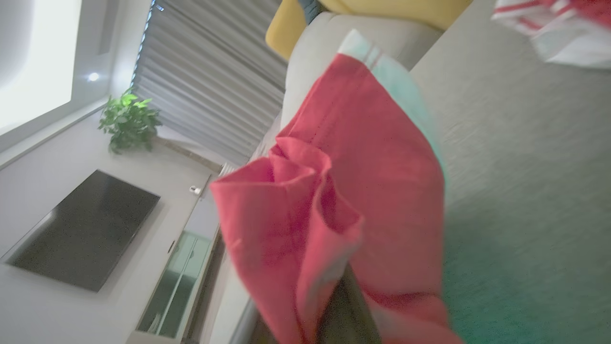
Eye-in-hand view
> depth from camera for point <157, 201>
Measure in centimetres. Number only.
274
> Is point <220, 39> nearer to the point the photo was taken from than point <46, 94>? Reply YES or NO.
NO
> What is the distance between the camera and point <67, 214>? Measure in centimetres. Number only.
210
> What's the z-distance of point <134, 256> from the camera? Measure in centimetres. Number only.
228
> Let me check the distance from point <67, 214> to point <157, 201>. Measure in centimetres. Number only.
80
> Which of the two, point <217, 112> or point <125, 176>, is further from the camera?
point <217, 112>
